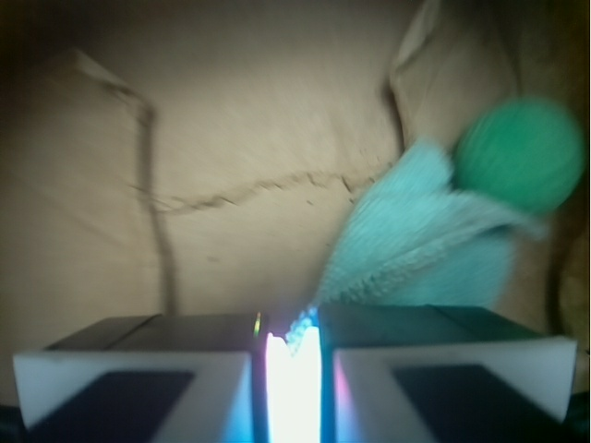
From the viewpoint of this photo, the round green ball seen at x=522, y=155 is 91 mm away.
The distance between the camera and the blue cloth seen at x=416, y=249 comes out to 105 mm.
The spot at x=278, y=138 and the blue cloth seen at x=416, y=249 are 66 mm apart.
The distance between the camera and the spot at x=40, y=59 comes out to 110 mm.
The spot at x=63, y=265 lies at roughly 116 mm from the camera.
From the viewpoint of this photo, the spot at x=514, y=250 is 118 mm away.
